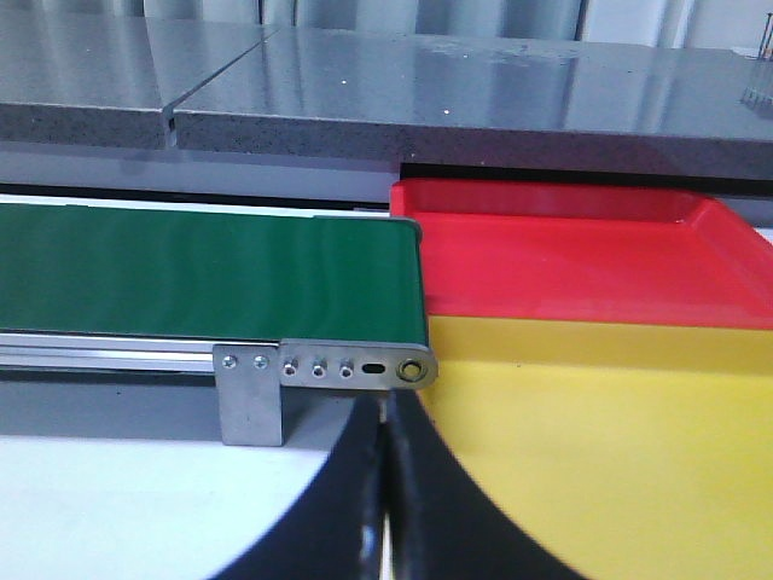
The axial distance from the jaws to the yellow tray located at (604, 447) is 18.6 cm.
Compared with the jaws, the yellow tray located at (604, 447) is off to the right.
